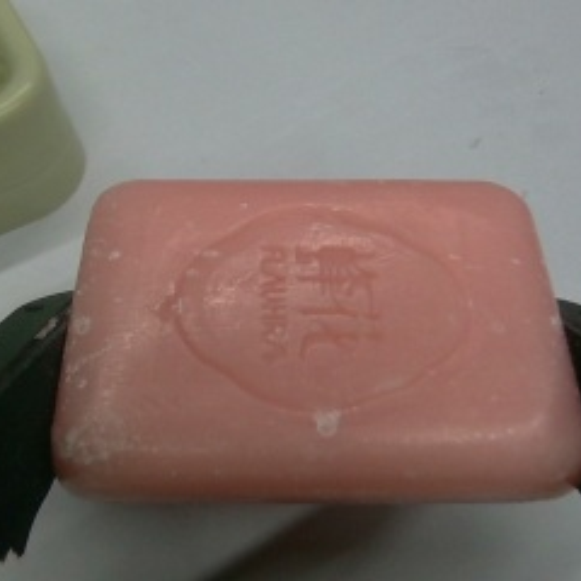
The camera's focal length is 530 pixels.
the soap bar est. width (inches): 1.9
the soap bar estimated length (inches): 2.8
